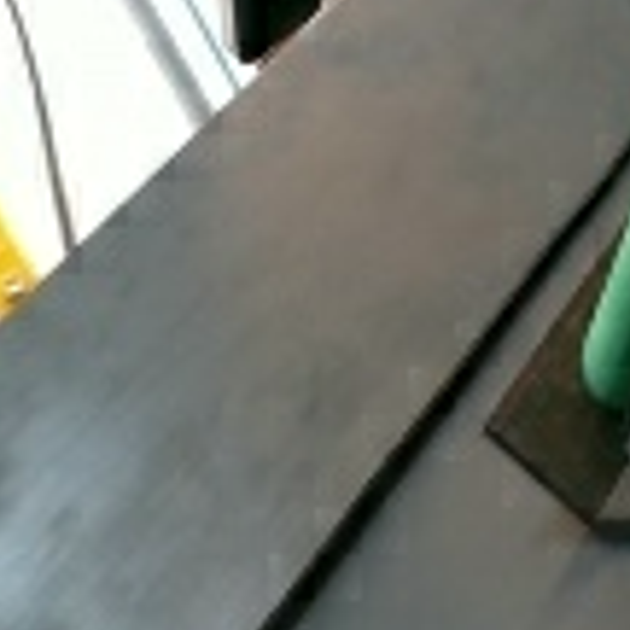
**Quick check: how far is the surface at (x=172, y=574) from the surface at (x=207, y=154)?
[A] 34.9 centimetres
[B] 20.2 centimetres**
[B] 20.2 centimetres

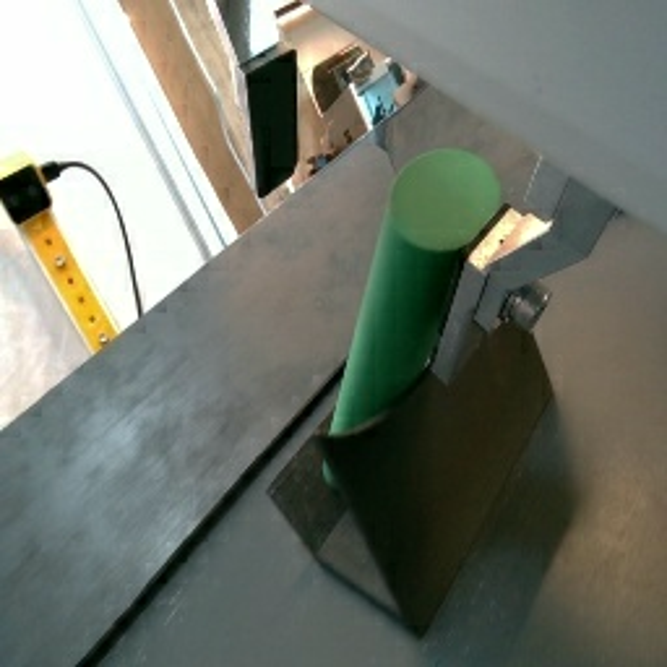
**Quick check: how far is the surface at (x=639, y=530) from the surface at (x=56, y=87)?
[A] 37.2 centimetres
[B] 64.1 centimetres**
[B] 64.1 centimetres

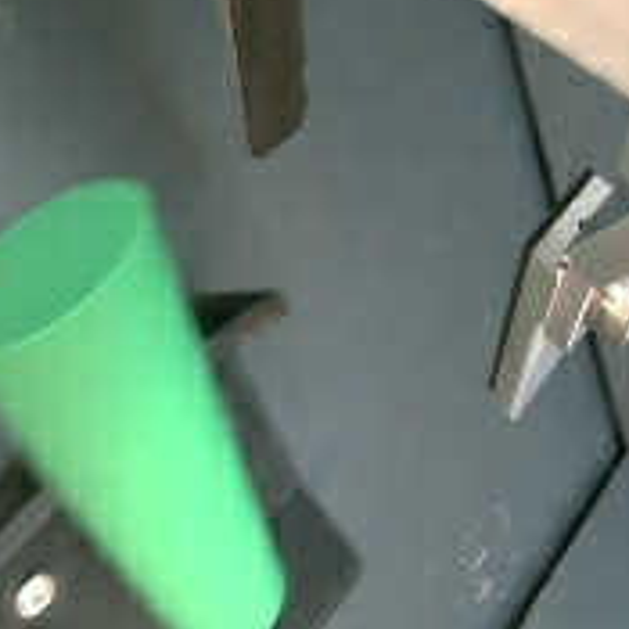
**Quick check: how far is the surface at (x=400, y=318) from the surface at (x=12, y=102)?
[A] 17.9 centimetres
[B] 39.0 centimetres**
[A] 17.9 centimetres

